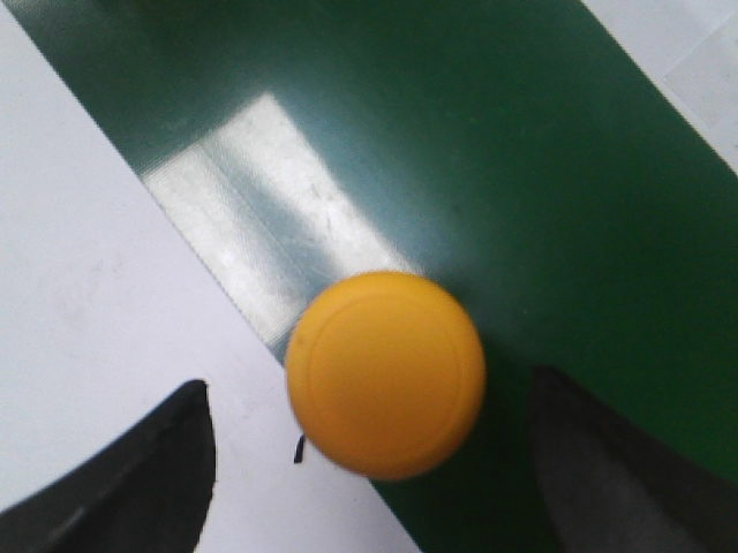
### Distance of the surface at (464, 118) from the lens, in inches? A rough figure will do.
7

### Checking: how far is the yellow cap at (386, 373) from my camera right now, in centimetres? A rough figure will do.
10

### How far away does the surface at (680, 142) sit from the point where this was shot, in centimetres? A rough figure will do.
18

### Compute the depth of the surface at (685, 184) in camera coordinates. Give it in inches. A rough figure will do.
7

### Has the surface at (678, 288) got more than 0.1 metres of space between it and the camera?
Yes

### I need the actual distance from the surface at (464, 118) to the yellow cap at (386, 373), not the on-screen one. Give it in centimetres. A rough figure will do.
11

